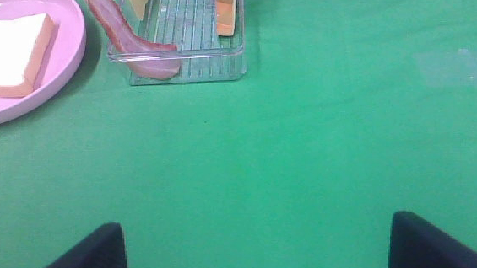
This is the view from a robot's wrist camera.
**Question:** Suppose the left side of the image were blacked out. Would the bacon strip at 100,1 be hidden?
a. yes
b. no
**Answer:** a.

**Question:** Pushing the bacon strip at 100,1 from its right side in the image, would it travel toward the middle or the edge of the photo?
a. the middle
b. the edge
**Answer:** b.

